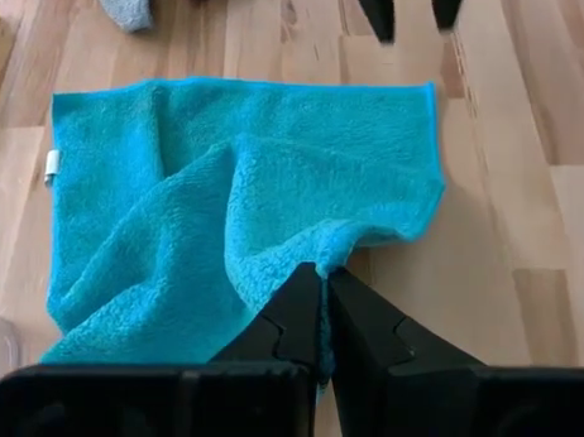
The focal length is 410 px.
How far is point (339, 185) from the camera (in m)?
0.260
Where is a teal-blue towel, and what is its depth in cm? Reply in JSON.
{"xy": [328, 267], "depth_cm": 10.0}
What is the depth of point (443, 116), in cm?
29.6
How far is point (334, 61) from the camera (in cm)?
32.0
